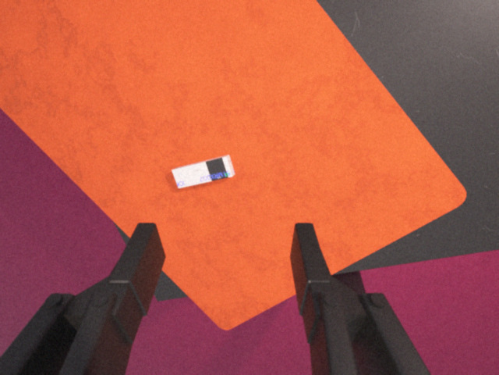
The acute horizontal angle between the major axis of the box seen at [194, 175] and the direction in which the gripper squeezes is 16 deg.
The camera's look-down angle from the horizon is 66 deg.
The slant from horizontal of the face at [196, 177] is 0 deg.
